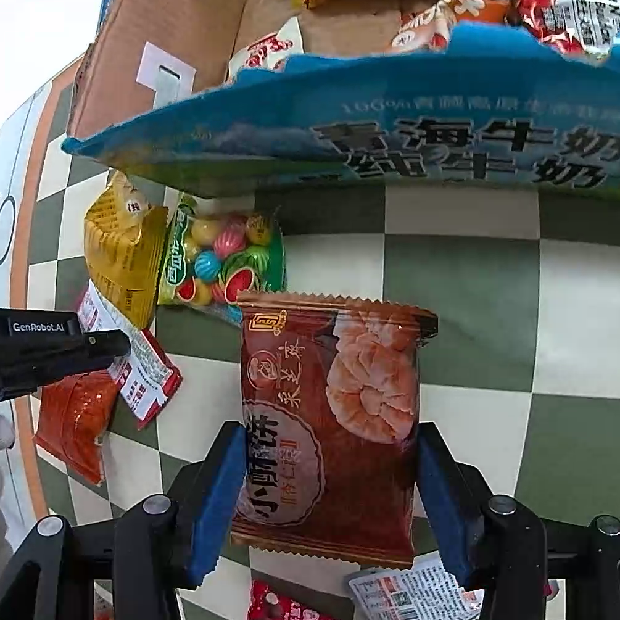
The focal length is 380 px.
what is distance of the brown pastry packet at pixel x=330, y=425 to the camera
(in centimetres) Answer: around 11.2 centimetres
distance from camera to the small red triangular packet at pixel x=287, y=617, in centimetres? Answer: around 19.8 centimetres
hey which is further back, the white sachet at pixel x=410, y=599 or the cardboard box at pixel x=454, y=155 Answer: the white sachet
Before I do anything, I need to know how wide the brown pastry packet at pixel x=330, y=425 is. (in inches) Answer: around 2.1 inches
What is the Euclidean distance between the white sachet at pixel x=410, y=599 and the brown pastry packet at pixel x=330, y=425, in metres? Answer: around 0.155 metres
